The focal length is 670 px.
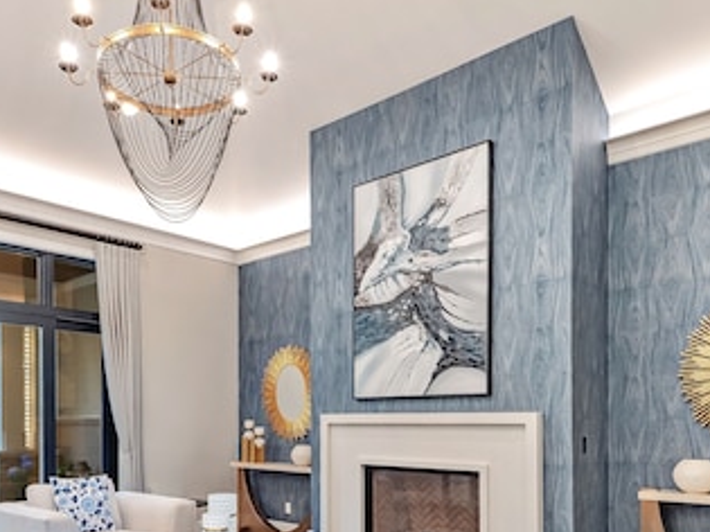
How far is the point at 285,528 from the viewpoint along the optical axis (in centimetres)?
594

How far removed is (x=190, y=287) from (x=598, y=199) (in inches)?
155

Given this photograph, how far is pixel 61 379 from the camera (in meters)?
5.66

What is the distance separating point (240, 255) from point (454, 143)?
3223mm

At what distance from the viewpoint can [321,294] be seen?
5.46m

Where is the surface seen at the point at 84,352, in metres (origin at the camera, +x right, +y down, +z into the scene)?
(-2.49, 0.80, 5.91)

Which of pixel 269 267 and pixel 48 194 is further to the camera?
pixel 269 267

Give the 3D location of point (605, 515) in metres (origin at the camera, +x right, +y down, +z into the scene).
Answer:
(1.64, 1.67, 4.51)

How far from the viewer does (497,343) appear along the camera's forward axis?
444cm

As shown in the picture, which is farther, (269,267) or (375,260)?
(269,267)

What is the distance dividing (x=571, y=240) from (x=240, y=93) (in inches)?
87.1

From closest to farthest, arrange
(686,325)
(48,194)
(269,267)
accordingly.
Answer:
(686,325) → (48,194) → (269,267)

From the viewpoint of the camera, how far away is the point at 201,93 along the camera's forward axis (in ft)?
14.1

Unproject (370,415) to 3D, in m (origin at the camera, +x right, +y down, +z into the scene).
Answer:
(0.10, 1.11, 4.89)

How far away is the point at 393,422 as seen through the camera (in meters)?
4.75

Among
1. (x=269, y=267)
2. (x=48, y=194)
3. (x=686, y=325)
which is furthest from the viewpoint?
(x=269, y=267)

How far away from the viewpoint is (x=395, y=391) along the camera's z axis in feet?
15.8

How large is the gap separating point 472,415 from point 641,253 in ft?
5.14

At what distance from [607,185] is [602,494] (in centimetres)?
209

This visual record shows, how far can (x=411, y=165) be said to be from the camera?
5080mm

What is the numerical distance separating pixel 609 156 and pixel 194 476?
15.2ft

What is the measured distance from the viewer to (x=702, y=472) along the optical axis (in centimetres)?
414

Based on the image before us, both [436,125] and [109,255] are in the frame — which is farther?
[109,255]
